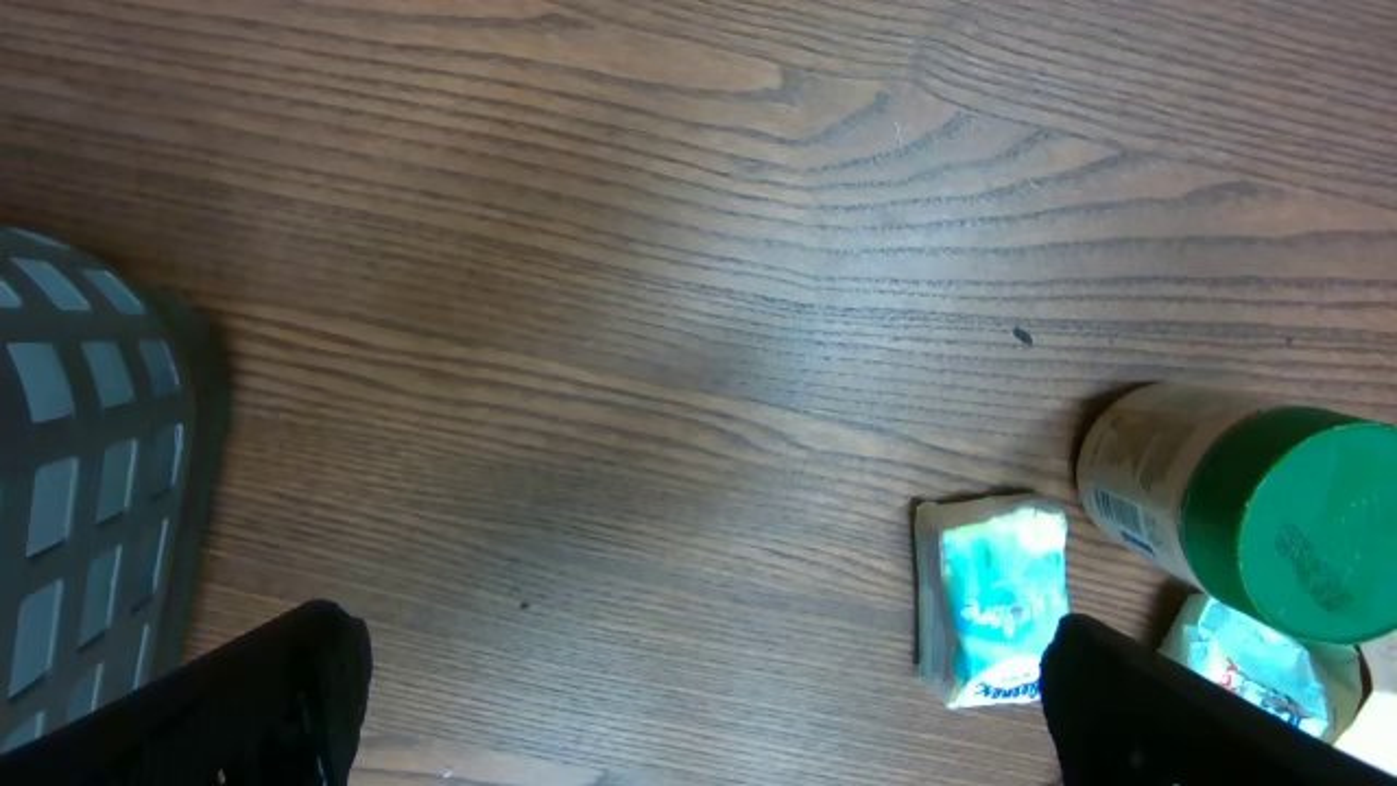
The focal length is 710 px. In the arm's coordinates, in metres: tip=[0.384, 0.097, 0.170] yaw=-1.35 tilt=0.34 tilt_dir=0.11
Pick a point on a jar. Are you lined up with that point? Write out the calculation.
Jar: at (1238, 483)
Where the gripper would land: (679, 429)
Offset right in the picture ≈ 0.157 m
Offset up in the picture ≈ -0.002 m
Picture right, in the arm's axes = (cos(yaw), sin(yaw)) = (cos(-1.35), sin(-1.35)) = (0.219, -0.976)
Picture up, in the arm's axes = (-sin(yaw), cos(yaw)) = (0.976, 0.219)
Move = offset right · picture right + offset up · picture up = 0.157 · (0.219, -0.976) + (-0.002) · (0.976, 0.219) = (0.032, -0.154) m
Target = tip + move = (0.384, 0.097) + (0.032, -0.154) = (0.416, -0.057) m
Length of the move = √(0.032² + (-0.154)²) = 0.157 m
Lined up (within 0.02 m)? 0.157 ≥ 0.02, so no
